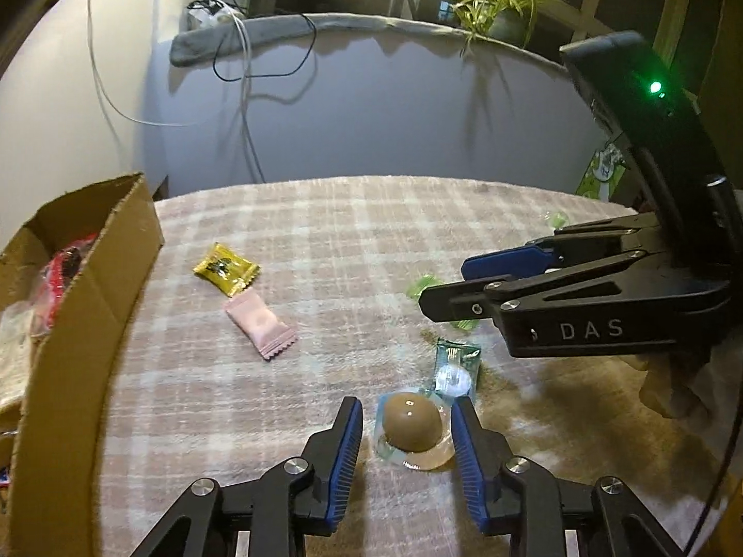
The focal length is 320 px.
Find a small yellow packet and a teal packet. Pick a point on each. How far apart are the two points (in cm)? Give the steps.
Small yellow packet: pixel (225, 268), depth ≈ 18.1 cm
Teal packet: pixel (457, 359), depth ≈ 17.0 cm
Gap in the image plane ≈ 15.6 cm
Depth gap = 18.1 − 17.0 = 1.1 cm
Distance = √(gap in the image plane² + depth gap²) = √(15.6² + 1.1²) = 15.6 cm
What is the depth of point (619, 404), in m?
0.170
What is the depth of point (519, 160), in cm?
74.5
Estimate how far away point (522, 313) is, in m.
0.096
